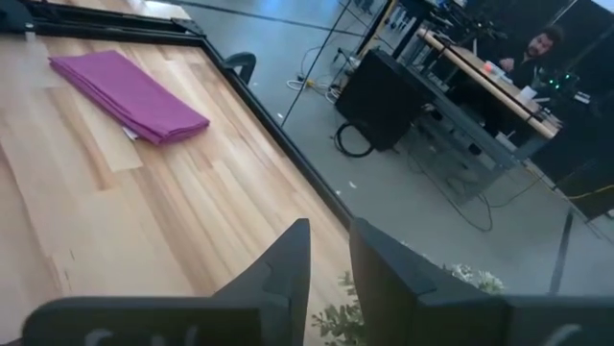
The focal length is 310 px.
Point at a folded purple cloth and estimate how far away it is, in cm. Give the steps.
Pixel: (129, 94)
Edges: (77, 55), (187, 138)
Size in the image = sqrt((187 - 77)**2 + (138 - 55)**2) = 138 px
Physical size ~ 22.8 cm
Distance = focal length * physical size / size in the image = 310 * 22.8 / 138 = 51.2 cm
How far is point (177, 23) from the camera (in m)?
0.70
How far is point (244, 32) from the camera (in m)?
2.90
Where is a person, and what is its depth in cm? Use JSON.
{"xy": [537, 47], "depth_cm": 278.1}
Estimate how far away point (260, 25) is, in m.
3.17
